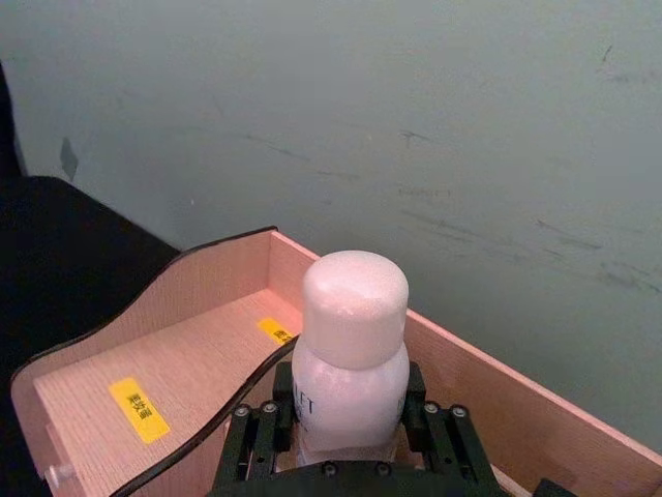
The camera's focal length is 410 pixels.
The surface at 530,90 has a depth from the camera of 25cm.
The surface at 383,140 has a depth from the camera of 32cm.
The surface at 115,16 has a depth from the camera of 48cm.
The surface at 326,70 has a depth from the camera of 33cm.
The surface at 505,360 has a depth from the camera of 32cm.
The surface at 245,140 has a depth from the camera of 41cm.
